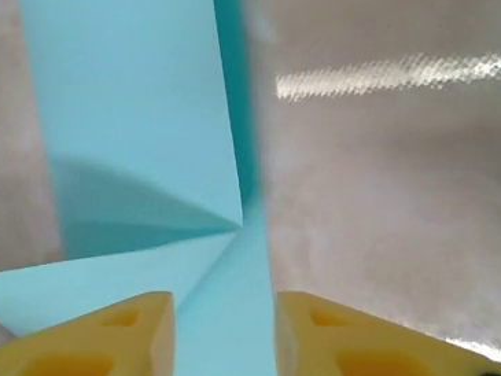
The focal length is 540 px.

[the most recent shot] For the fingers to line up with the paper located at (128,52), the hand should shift 0.03 metres left.
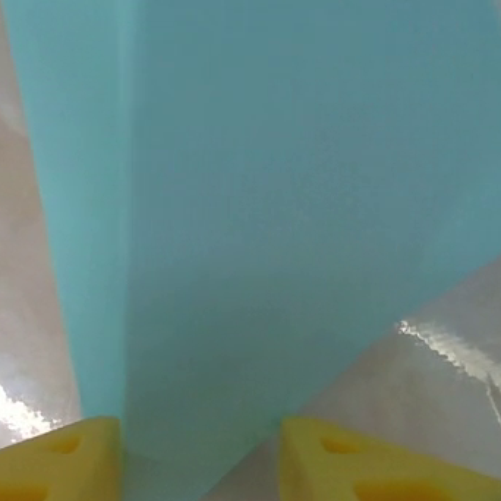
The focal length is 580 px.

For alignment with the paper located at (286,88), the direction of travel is right.
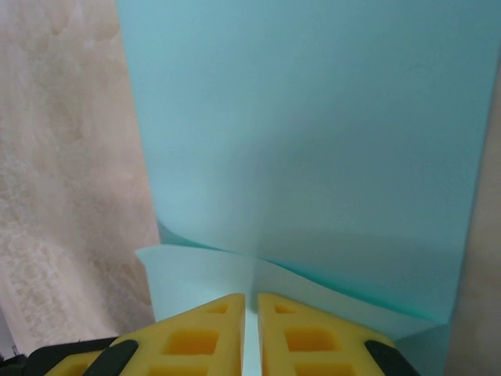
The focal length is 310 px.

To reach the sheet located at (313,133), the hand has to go right.
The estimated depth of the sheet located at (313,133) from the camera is 0.07 metres.
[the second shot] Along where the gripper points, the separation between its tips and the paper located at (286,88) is 0.04 metres.
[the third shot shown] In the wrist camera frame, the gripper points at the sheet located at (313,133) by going up.
